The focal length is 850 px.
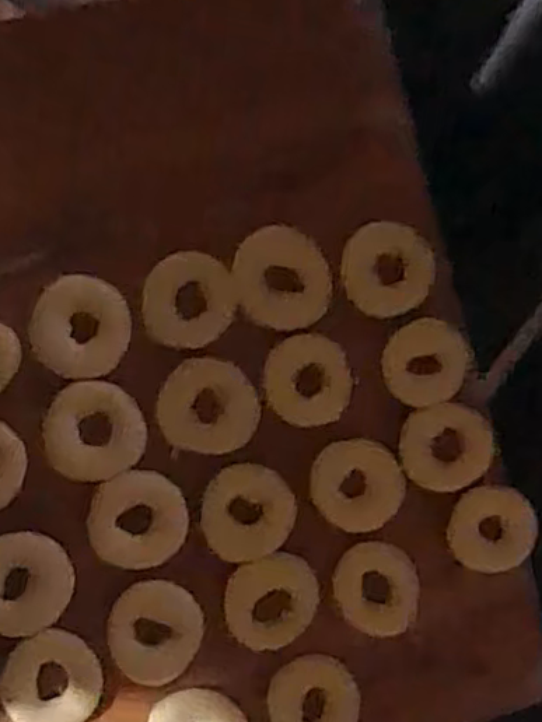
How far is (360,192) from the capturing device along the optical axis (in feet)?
2.24

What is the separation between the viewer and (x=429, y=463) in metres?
0.67

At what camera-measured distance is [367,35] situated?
2.307 ft

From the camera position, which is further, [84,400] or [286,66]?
[286,66]

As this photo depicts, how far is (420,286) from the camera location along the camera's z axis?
68.0 centimetres

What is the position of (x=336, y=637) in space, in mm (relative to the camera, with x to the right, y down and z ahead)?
(48, 209, 643)

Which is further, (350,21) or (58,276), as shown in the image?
(350,21)

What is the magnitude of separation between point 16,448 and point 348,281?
28.1cm

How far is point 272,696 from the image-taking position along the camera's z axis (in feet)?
2.05

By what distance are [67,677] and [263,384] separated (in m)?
0.26

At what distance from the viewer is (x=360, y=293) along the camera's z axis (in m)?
0.67

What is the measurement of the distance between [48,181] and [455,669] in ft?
1.59

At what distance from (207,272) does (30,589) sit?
0.869 ft

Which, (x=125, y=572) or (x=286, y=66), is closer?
(x=125, y=572)

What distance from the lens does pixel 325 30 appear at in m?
0.70

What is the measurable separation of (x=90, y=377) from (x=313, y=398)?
0.17 m

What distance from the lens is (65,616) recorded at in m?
0.60

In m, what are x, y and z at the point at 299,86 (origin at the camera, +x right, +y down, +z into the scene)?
(0.020, -0.217, 0.689)

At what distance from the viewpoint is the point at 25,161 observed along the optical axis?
0.63 metres

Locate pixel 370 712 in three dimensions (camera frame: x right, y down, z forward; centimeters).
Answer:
(7.4, 26.6, 64.3)

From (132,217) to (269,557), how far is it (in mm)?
276
